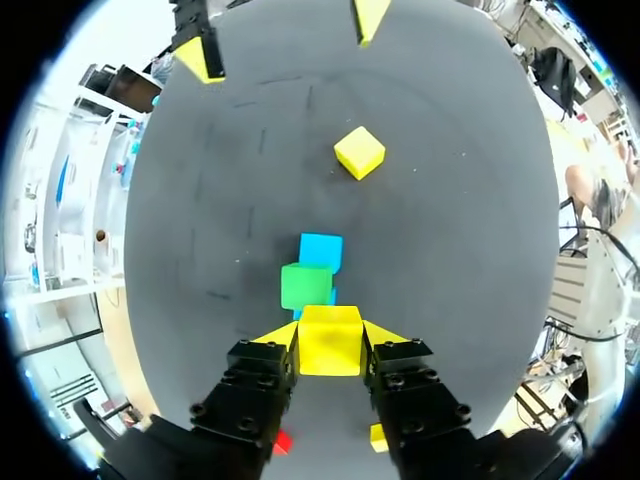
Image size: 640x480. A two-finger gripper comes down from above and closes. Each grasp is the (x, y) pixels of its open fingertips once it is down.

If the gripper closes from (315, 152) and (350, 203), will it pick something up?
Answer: No

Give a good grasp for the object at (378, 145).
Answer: [[337, 176], [381, 141]]

